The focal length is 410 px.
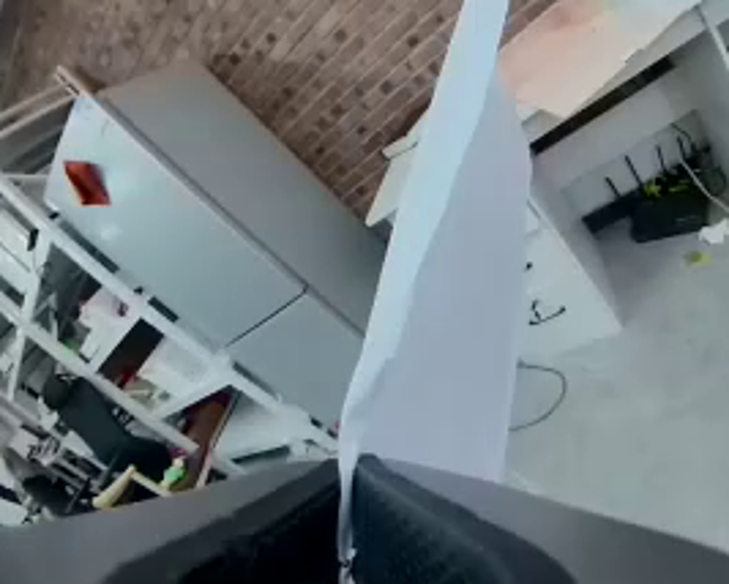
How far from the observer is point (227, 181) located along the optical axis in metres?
1.270

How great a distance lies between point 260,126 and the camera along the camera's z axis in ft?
5.066

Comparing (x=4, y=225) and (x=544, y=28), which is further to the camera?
(x=4, y=225)

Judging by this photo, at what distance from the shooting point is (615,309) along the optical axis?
1.226m

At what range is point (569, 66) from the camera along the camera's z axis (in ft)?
2.556

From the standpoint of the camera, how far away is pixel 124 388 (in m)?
2.054

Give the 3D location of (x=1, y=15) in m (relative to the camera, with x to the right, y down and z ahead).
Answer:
(-1.861, -1.391, 1.426)

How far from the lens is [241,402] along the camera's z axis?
6.312 feet

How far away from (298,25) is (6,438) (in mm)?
4641

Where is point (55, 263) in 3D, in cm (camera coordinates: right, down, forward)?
(-128.4, -10.2, 148.3)

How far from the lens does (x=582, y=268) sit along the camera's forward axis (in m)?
1.083

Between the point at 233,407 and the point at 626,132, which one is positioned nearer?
the point at 626,132

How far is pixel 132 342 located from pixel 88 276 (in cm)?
38.1

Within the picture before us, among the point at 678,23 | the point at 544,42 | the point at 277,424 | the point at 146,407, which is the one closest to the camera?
the point at 678,23

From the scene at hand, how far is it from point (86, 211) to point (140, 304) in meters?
0.397

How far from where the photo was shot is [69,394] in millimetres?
2073

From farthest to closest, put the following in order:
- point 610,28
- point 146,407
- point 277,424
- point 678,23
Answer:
1. point 146,407
2. point 277,424
3. point 610,28
4. point 678,23

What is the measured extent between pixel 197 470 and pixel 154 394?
1.469ft

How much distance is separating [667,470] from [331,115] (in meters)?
1.583

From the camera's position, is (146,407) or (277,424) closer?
(277,424)

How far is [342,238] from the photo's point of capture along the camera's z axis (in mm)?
1595

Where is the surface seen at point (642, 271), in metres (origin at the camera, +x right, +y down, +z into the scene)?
(0.952, -0.058, 1.280)

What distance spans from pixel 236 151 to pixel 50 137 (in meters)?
1.035
